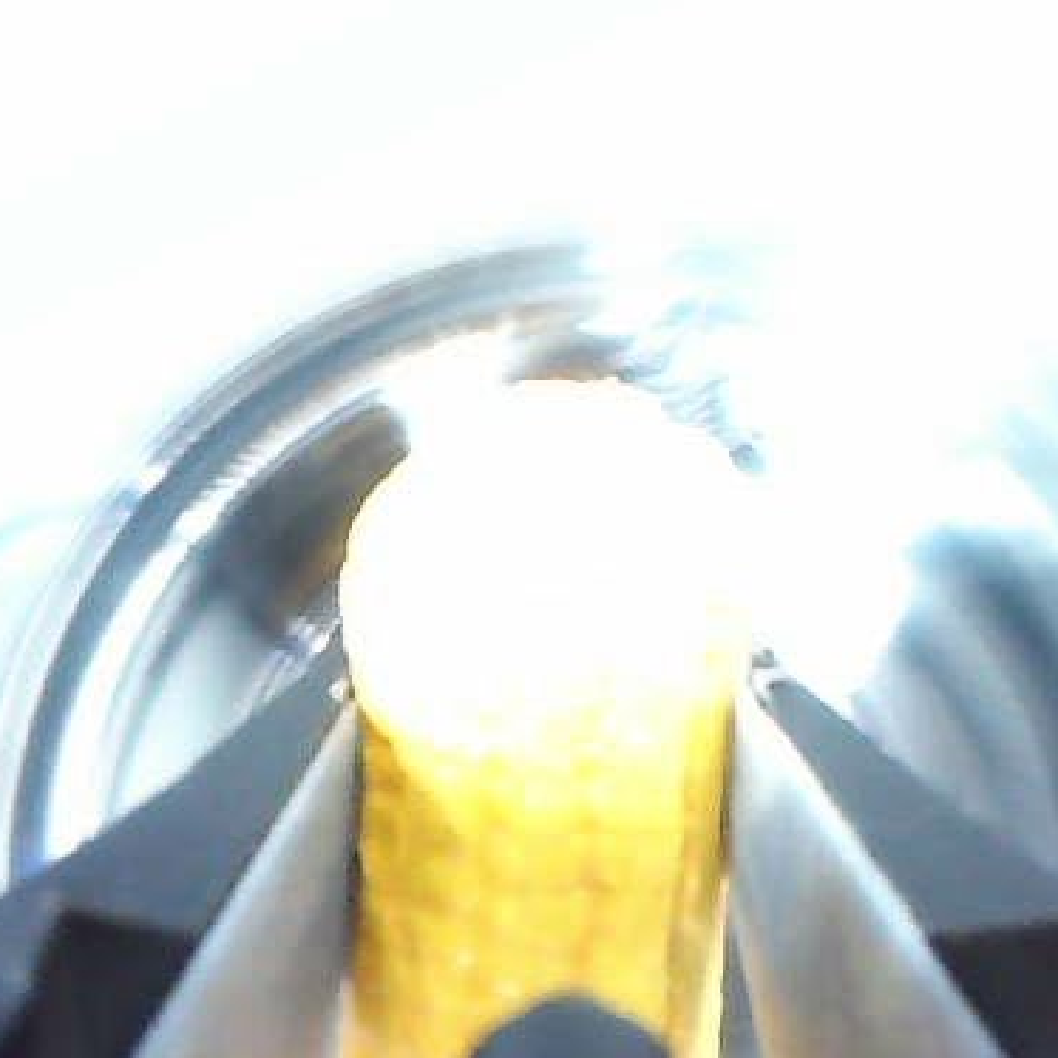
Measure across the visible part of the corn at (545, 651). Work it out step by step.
True size ≈ 5.5 cm
Edge pixels: (543, 998), (547, 385)
Apparent size = √((547 − 543)² + (998 − 385)²) = 613 px
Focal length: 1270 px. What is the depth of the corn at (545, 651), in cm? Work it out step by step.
Distance = focal length × true size ÷ apparent size = 1270 × 5.5 ÷ 613 = 11.4 cm
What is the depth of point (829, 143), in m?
0.44
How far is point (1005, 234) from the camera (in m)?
0.42
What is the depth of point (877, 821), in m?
0.10
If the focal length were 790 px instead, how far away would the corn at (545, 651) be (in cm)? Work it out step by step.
Distance = focal length × true size ÷ apparent size = 790 × 5.5 ÷ 613 = 7.1 cm
